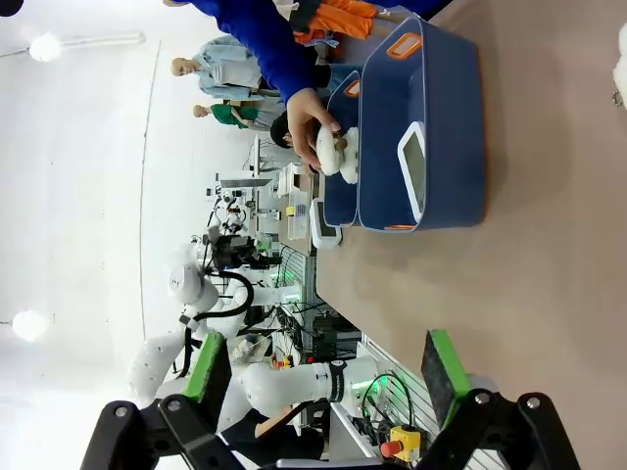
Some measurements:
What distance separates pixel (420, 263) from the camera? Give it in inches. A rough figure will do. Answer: I'd say 22 in.
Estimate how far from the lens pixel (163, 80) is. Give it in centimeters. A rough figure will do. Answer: Depth: 408 cm.
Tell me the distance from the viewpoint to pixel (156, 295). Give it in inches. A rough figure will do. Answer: Pixel (156, 295) sits about 163 in away.
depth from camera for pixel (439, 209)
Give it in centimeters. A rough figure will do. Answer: 37 cm from the camera.
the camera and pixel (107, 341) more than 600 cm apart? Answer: nope
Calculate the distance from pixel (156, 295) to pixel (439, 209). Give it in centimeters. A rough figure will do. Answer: Somewhere around 438 cm.
